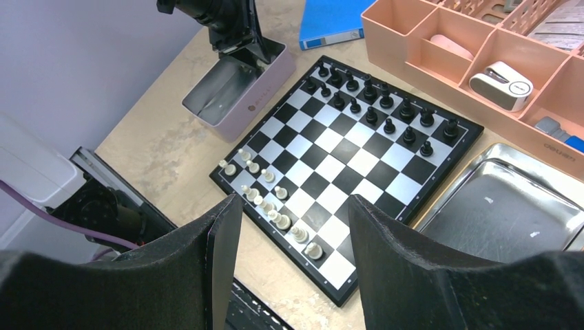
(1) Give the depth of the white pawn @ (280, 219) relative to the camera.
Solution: About 15.4 inches.
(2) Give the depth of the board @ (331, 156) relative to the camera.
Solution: About 16.5 inches.
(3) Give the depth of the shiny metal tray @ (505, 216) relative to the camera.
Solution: About 13.0 inches.
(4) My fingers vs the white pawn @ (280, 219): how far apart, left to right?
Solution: Left: 0.8 inches.
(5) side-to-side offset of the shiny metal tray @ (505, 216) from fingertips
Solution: Right: 9.2 inches.
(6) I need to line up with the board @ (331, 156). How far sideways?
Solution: Right: 1.9 inches.
